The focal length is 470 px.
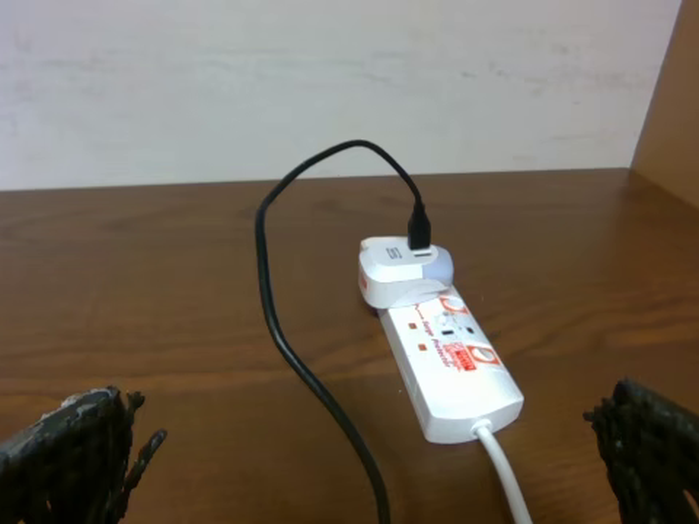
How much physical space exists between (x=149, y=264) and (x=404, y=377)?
0.883ft

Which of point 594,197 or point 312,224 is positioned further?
point 594,197

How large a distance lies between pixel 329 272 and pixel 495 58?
364mm

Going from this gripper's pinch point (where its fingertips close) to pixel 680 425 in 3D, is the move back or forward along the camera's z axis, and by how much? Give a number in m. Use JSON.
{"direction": "back", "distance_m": 0.020}

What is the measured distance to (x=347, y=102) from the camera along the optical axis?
1.914 ft

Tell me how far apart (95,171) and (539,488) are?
0.572 metres

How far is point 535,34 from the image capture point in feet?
1.900

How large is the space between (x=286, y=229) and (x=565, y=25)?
43.2cm

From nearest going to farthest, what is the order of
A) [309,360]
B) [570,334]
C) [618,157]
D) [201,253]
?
[309,360], [570,334], [201,253], [618,157]

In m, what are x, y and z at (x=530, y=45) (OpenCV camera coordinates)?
(0.228, -0.272, 0.586)

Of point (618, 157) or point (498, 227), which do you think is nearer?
point (498, 227)

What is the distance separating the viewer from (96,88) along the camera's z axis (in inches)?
20.72

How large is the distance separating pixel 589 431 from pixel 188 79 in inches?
20.49

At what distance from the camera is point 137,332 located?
14.35 inches

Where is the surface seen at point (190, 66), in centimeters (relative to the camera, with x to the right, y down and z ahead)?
(-17.9, -22.0, 53.1)

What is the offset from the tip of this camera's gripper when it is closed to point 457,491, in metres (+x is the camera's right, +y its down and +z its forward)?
(0.059, 0.092, 0.164)

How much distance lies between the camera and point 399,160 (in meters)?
0.638

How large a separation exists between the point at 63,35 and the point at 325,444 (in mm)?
496

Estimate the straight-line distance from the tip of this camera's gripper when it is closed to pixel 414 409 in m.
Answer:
0.224

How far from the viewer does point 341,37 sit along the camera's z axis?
54.2 centimetres

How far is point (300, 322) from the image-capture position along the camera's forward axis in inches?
14.96

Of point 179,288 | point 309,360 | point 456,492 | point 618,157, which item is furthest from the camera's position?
point 618,157

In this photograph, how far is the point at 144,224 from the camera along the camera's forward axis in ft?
1.673

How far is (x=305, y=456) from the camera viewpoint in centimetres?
27.7

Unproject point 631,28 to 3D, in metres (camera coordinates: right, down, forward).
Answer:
(0.362, -0.301, 0.595)

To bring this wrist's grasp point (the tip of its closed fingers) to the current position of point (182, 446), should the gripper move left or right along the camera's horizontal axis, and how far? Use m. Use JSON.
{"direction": "left", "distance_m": 0.100}

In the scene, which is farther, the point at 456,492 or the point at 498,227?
the point at 498,227
